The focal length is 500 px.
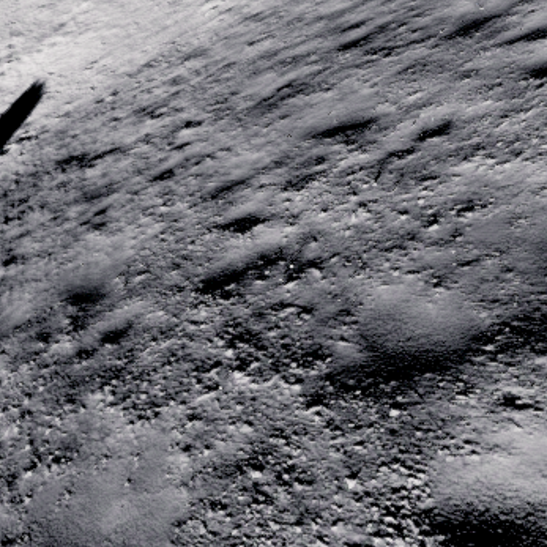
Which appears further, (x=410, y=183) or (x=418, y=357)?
(x=410, y=183)

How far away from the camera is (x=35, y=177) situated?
14386 mm

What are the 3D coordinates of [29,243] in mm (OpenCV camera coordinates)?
(-5111, -608, 9852)

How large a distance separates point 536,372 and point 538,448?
0.46 m

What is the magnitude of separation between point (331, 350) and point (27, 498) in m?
2.80

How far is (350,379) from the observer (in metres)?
3.82

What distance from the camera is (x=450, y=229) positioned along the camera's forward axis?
4568mm

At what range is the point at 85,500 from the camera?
3981mm

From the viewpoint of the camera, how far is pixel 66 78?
75.2ft

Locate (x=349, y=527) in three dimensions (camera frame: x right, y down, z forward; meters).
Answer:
(0.36, 1.33, 3.10)

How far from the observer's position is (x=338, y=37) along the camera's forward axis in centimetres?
970

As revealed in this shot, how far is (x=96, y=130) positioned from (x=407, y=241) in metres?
12.9

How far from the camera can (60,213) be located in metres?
10.4

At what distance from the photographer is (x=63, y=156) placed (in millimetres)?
14524

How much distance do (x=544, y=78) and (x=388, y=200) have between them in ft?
6.99

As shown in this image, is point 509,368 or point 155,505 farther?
point 155,505

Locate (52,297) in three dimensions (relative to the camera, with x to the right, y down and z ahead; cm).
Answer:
(-330, 35, 719)

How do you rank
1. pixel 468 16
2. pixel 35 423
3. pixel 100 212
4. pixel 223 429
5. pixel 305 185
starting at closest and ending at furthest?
1. pixel 223 429
2. pixel 35 423
3. pixel 305 185
4. pixel 468 16
5. pixel 100 212

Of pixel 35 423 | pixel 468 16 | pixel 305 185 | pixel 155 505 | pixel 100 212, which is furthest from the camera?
pixel 100 212

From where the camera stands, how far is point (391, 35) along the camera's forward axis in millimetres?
8378

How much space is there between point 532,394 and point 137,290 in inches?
168

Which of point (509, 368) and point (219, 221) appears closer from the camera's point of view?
point (509, 368)

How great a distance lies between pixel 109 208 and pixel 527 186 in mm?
6761
